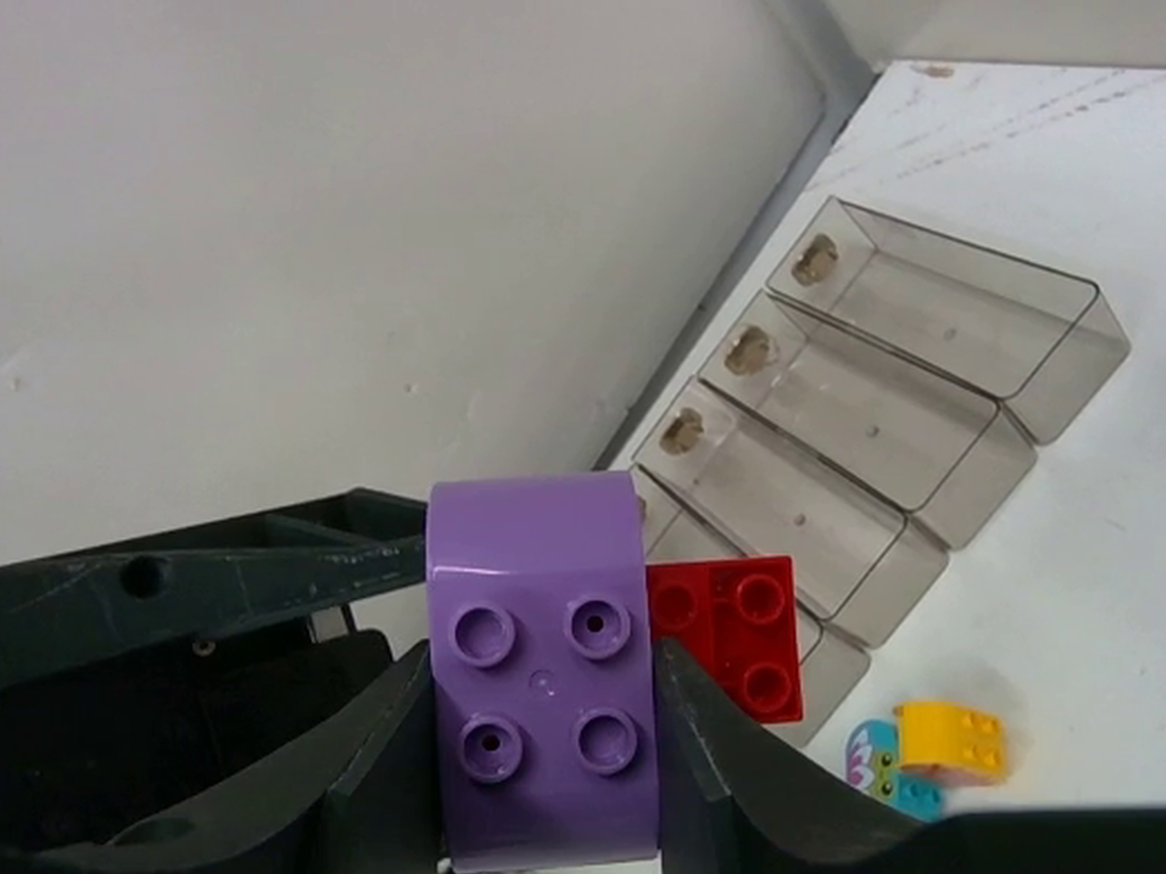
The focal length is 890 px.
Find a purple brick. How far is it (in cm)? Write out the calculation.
Pixel: (532, 559)
Edges: (528, 480), (555, 865)
Size in the image = √((555 − 528)² + (865 − 480)²) = 386 px
True size ≈ 5.8 cm
Distance from the camera = focal length × true size ÷ size in the image = 890 × 5.8 ÷ 386 = 13.4 cm
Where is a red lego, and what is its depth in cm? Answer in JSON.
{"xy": [727, 608], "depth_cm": 15.3}
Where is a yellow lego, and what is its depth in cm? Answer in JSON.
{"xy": [951, 742], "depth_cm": 43.8}
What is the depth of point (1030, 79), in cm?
62.9
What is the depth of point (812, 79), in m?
0.843
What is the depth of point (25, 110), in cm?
55.0
